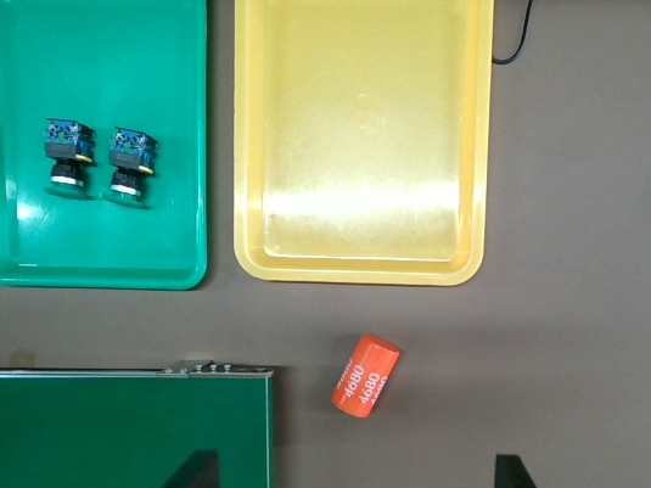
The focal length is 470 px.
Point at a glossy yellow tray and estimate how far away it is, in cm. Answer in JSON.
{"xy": [363, 94], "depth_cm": 51.0}
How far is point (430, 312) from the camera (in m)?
0.530
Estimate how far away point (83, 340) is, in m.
0.534
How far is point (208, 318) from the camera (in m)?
0.532
